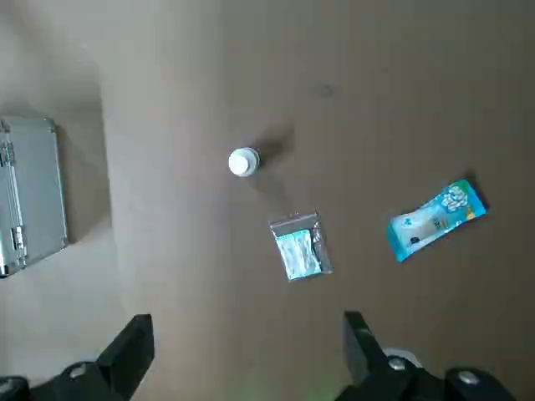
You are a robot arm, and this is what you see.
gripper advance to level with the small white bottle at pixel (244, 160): 0.358 m.
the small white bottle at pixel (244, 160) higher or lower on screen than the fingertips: Higher.
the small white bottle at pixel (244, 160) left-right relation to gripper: Left.
